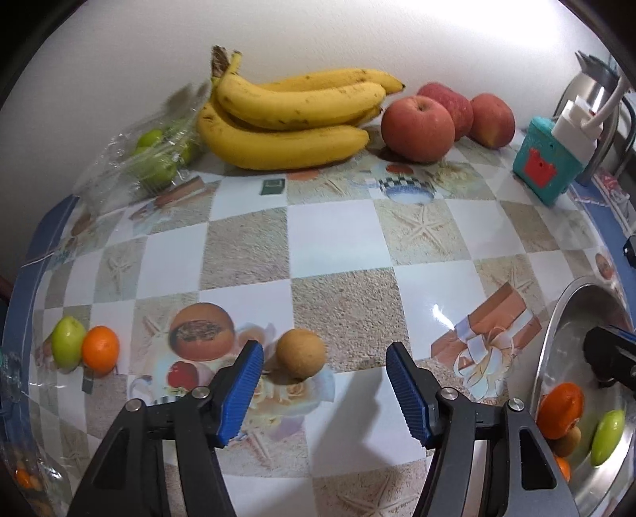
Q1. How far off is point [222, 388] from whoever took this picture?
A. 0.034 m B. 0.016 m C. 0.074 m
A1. C

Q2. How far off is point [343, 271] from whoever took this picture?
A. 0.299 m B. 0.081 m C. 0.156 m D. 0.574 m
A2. C

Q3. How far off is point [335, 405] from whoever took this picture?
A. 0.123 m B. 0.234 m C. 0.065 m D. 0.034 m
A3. A

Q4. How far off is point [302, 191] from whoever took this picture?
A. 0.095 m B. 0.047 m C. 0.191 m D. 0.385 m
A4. C

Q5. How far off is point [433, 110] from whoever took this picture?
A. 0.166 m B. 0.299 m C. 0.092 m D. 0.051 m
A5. A

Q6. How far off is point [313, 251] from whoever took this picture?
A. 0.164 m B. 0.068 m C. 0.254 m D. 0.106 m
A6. A

